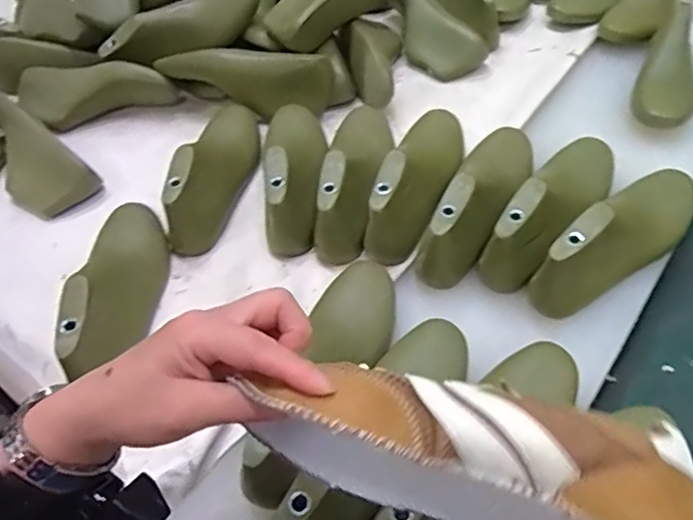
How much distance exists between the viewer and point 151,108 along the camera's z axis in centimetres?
88.7

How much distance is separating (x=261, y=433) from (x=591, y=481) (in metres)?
0.169

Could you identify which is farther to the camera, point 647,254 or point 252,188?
point 252,188

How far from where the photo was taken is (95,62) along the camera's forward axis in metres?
0.859

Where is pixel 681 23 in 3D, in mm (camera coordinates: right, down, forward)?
(450, -317, 757)

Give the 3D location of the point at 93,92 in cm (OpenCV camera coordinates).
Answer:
(-35.1, -23.3, 84.3)

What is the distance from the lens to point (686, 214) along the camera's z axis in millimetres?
613

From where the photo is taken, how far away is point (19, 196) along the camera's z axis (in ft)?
2.549

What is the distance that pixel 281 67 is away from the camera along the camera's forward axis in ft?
2.643

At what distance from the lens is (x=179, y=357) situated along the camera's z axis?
28.8 centimetres

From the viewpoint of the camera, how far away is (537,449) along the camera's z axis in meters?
0.259

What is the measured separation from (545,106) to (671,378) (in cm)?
40.2

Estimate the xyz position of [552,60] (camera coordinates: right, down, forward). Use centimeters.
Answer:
(31.1, -30.1, 86.6)

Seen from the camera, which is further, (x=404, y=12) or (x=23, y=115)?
(x=404, y=12)

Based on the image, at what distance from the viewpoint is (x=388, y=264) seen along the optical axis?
63.9 centimetres

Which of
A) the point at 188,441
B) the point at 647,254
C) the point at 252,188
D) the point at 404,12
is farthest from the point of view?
the point at 404,12

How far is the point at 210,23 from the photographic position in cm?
84.6

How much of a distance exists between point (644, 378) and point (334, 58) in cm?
57.1

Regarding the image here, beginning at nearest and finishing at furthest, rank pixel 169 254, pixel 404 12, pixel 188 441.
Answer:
1. pixel 188 441
2. pixel 169 254
3. pixel 404 12

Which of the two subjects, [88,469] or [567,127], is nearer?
[88,469]

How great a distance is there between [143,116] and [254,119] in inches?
7.00

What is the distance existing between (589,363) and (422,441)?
1.123 ft

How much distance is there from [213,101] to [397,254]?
41.6 centimetres
